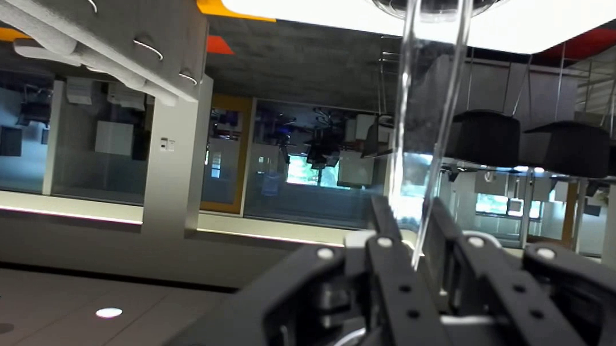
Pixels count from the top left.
Query: What's nearer the camera in this picture, the spot at pixel (495,37) or the spot at pixel (254,299)?
Result: The spot at pixel (254,299).
Query: Using depth, how far is the spot at pixel (254,299) from the spot at pixel (260,66)?
Result: Approximately 482 cm.
Query: What's the distance from my viewpoint to the spot at pixel (17,220)?
Result: Approximately 487 cm.
Query: which is deeper the spot at pixel (117,52) or the spot at pixel (4,150)
Result: The spot at pixel (4,150).
Query: Does the spot at pixel (537,230) or the spot at pixel (260,66) sit farther from the camera?
Result: The spot at pixel (537,230).
Query: How far do you reckon the spot at pixel (117,52) is from the spot at pixel (537,230)?
Result: Approximately 609 cm.
